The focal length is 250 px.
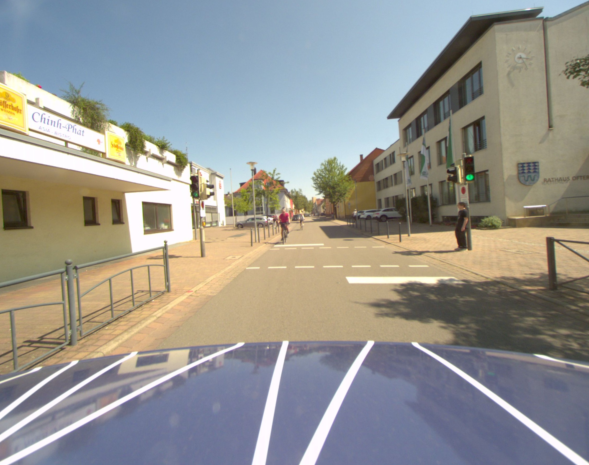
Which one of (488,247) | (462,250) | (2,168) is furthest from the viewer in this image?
(488,247)

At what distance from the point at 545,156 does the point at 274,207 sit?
3954 cm

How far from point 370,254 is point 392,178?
3338 cm

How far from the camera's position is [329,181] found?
44259mm

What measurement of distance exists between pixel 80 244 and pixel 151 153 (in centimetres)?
580

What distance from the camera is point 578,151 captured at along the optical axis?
1380 centimetres

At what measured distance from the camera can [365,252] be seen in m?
10.2

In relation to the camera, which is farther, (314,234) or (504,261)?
(314,234)

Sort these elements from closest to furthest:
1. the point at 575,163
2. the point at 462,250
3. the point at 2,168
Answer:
the point at 2,168, the point at 462,250, the point at 575,163

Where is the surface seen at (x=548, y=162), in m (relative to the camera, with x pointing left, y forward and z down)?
(-13.71, 13.90, -3.84)

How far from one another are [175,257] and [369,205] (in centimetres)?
4385

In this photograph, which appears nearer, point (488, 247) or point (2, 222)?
point (2, 222)

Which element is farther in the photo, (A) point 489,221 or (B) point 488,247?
(A) point 489,221

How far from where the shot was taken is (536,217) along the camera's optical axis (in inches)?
552

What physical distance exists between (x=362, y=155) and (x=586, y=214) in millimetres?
43052

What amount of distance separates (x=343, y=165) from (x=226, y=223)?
24335mm

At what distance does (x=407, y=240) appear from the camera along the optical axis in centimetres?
1313

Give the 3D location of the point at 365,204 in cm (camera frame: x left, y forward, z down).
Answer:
(-1372, 4910, -554)

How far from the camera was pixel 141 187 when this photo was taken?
323 inches

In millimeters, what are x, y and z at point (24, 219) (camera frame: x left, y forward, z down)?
(7244, 6498, -353)

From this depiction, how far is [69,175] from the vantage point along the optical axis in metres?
5.51

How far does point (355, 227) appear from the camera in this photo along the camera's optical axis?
78.2 feet

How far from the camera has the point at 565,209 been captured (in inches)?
550
